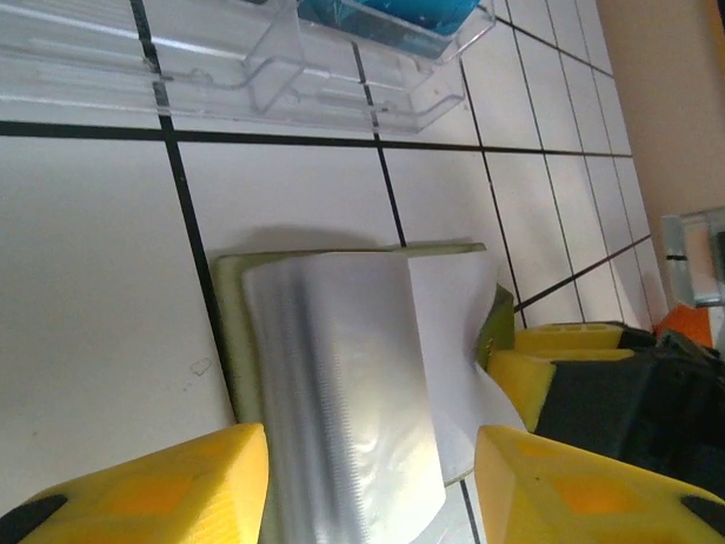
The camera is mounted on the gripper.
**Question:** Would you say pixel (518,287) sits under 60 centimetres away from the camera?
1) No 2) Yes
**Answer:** 2

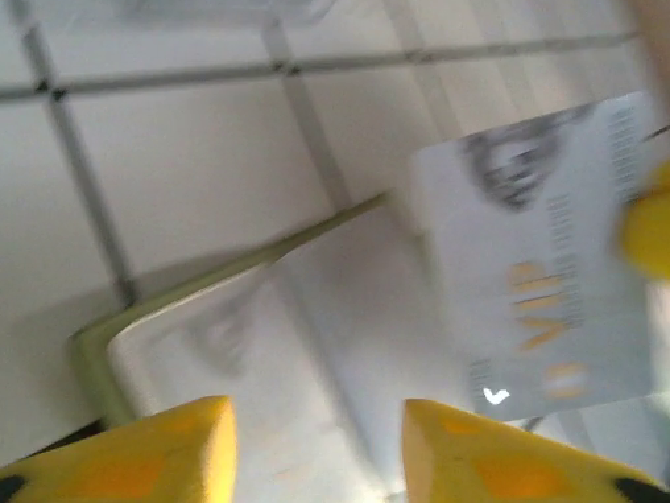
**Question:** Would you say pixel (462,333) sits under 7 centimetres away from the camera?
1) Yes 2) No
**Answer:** 2

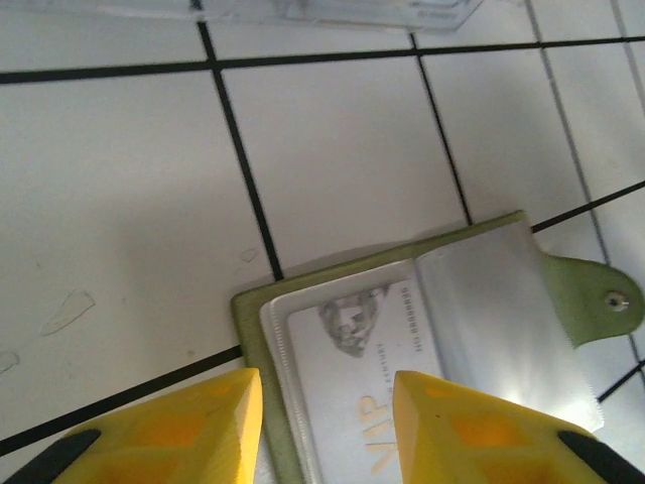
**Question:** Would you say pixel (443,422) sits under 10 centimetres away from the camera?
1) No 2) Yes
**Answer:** 2

